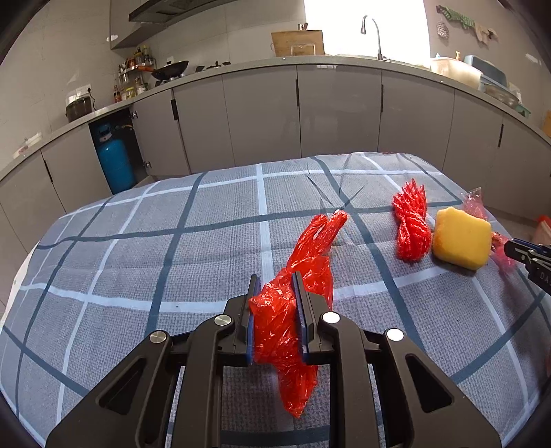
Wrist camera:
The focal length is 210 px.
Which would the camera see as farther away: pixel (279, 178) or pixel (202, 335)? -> pixel (279, 178)
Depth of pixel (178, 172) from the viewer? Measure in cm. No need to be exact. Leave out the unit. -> 148
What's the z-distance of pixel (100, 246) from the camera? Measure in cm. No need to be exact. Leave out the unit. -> 23
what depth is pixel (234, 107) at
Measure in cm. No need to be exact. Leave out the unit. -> 107
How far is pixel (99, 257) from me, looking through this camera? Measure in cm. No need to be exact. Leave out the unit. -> 21
